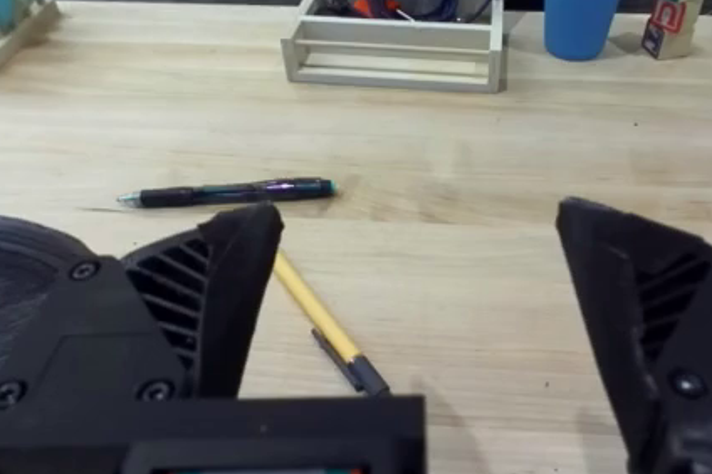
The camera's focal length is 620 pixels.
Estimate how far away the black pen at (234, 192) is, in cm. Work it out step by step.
Real span: about 14.6 cm
Opposite edges: (118, 198), (334, 187)
Apparent span = sqrt((334 - 118)^2 + (198 - 187)^2) = 216 px
Distance = focal length * real span / apparent span = 620 * 14.6 / 216 = 41.9 cm
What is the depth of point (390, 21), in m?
0.528
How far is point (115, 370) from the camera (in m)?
0.114
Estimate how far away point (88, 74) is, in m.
0.548
